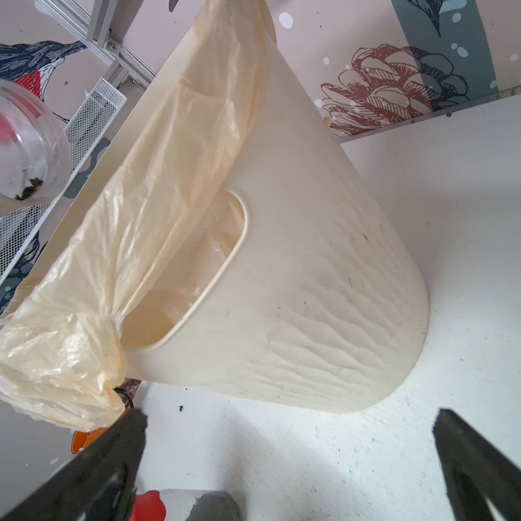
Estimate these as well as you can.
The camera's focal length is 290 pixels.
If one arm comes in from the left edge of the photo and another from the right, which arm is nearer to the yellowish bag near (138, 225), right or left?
left
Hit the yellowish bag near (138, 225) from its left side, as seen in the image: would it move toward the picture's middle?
yes
